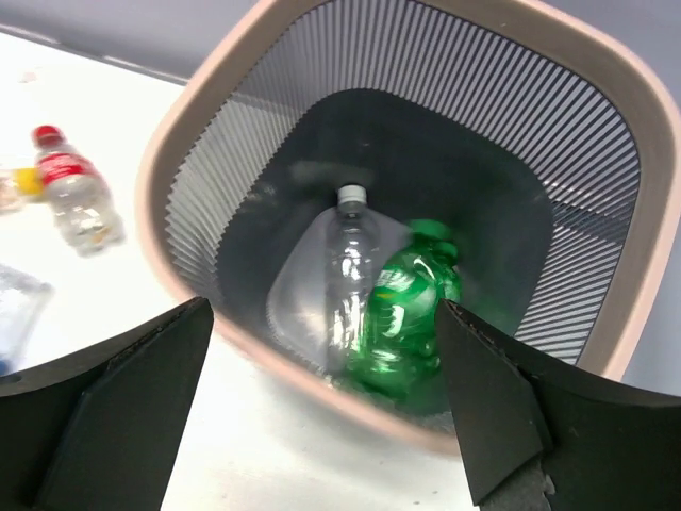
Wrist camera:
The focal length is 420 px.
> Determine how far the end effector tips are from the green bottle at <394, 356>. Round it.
27 cm
